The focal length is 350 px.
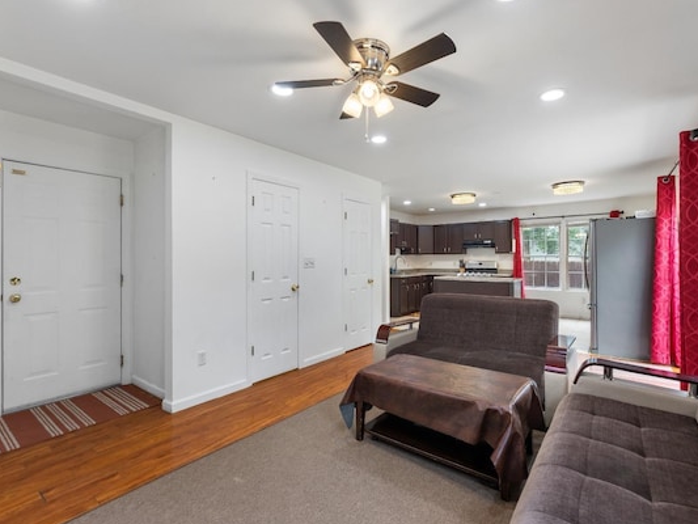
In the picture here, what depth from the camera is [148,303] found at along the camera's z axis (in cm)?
340

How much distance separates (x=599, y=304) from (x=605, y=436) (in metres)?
3.43

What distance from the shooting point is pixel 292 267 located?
3919mm

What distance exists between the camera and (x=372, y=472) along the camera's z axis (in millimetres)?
2010

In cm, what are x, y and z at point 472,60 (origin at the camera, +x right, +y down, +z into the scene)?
(74, -120, 206)

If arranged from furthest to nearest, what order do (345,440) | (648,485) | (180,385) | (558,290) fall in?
1. (558,290)
2. (180,385)
3. (345,440)
4. (648,485)

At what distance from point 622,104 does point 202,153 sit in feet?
11.2

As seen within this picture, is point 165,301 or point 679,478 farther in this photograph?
point 165,301

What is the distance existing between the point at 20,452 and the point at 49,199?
2.00 metres

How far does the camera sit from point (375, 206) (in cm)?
517

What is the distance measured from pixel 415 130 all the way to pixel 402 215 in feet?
18.3

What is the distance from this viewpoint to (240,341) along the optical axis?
3416 mm

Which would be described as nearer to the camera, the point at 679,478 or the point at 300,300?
the point at 679,478

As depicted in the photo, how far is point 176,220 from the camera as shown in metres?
2.99

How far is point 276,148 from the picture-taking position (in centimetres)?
377

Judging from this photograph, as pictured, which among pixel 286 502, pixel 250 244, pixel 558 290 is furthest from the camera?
pixel 558 290

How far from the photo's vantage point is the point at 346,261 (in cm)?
463

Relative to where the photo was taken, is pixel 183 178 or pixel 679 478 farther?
pixel 183 178

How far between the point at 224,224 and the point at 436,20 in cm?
240

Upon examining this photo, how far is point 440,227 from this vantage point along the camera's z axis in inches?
336

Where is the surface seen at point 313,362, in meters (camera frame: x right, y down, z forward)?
(-0.40, 1.18, 4.15)

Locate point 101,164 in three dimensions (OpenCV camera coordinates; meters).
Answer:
(-2.32, -0.92, 3.47)

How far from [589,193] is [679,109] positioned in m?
3.68
